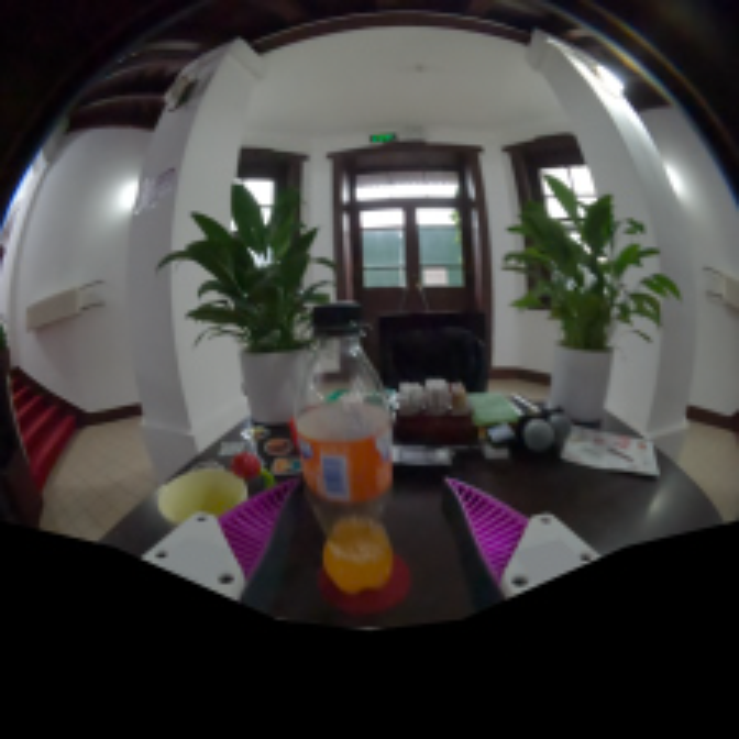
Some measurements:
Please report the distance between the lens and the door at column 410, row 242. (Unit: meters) 3.302 meters.
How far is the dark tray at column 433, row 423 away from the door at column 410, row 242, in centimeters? 326.6 centimeters.
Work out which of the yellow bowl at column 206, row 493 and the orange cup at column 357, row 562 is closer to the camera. The orange cup.
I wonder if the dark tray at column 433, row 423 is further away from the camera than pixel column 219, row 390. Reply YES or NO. NO.
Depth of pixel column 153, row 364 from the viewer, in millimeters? 1056 millimeters.
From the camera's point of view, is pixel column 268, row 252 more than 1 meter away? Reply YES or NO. NO.
